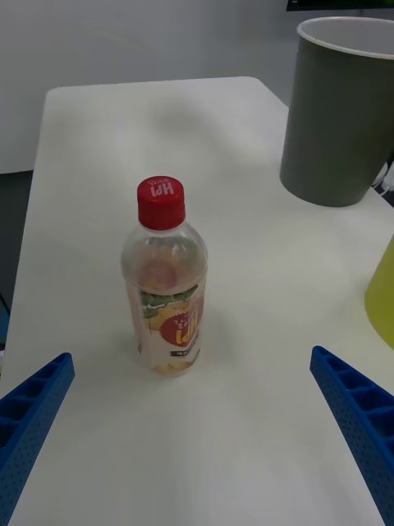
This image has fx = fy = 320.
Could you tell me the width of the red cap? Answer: about 28mm
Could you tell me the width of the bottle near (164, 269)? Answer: about 61mm
